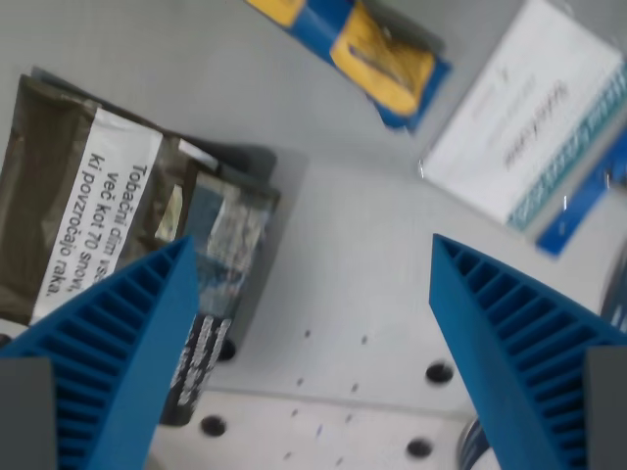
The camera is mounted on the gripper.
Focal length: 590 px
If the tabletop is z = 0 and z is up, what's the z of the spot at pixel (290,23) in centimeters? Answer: roughly 2.7 centimetres
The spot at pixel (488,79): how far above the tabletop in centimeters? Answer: roughly 0.0 centimetres
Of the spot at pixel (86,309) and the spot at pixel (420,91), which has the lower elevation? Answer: the spot at pixel (420,91)
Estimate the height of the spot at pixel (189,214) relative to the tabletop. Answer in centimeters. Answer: roughly 2.0 centimetres
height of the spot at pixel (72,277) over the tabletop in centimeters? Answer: roughly 0.0 centimetres
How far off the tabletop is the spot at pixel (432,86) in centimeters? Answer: roughly 2.3 centimetres
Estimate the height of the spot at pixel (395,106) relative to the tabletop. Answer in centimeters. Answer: roughly 2.8 centimetres
